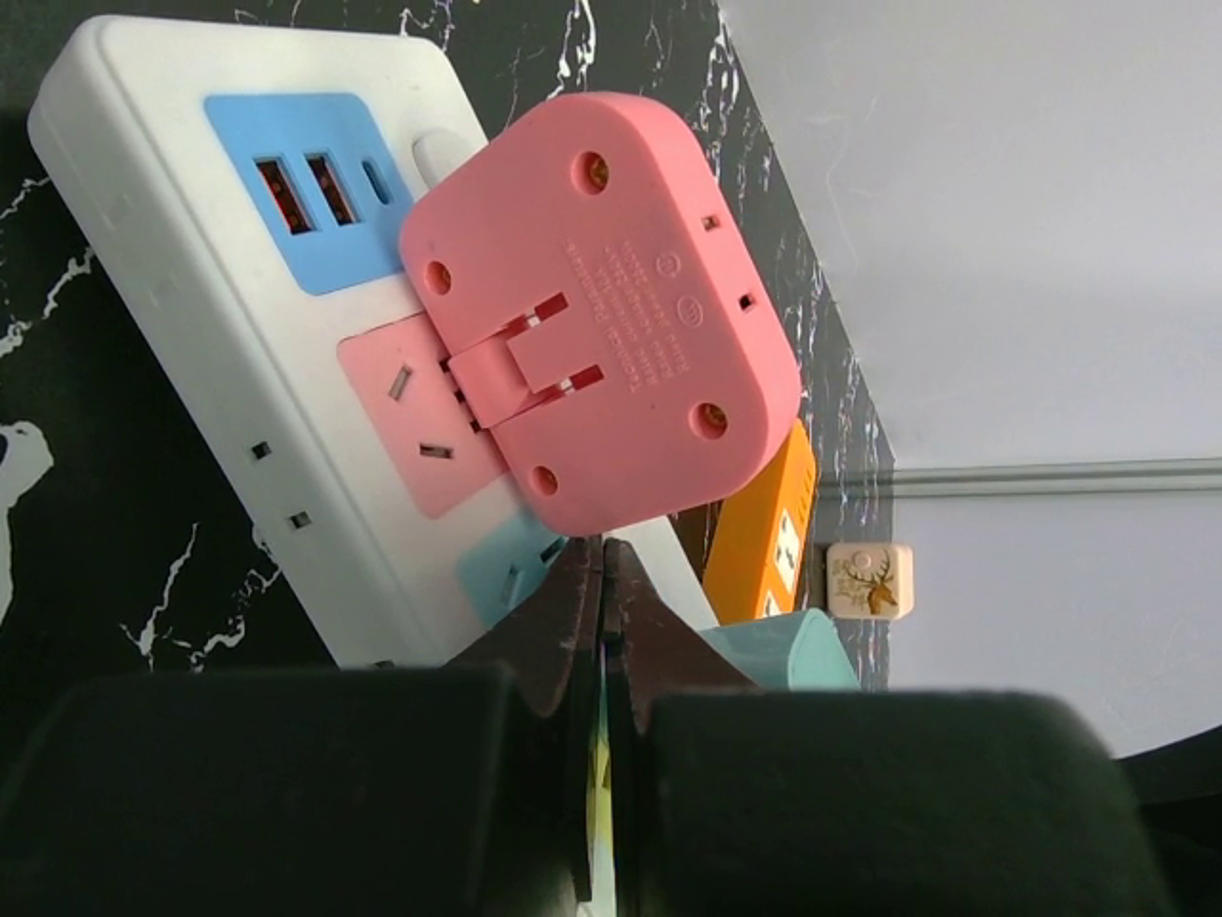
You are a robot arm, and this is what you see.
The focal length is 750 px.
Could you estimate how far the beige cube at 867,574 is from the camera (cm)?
55.7 cm

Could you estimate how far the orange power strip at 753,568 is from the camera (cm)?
35.7 cm

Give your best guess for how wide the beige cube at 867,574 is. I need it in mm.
61 mm

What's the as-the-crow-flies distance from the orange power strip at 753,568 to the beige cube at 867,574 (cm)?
23.7 cm

